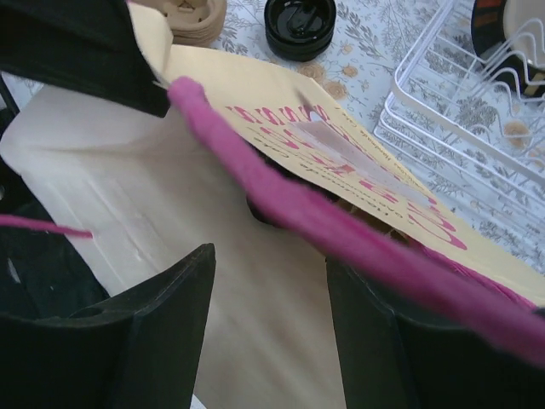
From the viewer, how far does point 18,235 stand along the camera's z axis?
35.3 cm

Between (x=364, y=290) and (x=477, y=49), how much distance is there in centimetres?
48.8

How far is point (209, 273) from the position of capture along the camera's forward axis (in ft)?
0.442

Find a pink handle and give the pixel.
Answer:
[281, 196]

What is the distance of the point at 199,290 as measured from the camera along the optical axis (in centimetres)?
11.7

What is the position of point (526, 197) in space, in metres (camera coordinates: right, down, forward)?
(0.318, -0.014, 0.415)

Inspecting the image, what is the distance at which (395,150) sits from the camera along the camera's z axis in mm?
418

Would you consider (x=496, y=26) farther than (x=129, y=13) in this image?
Yes

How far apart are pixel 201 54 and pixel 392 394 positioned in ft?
0.592

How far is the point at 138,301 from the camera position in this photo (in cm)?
8.3

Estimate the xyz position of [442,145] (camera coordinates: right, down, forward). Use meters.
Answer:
(0.212, -0.079, 0.416)

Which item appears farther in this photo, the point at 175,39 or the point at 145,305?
the point at 175,39

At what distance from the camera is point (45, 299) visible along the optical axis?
33.6cm

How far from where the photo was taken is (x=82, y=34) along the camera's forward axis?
13.4 centimetres

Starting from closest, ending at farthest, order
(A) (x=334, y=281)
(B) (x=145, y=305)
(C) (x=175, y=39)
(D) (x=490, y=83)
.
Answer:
(B) (x=145, y=305)
(A) (x=334, y=281)
(C) (x=175, y=39)
(D) (x=490, y=83)

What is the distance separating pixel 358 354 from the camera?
0.092m

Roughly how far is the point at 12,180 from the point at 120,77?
301mm
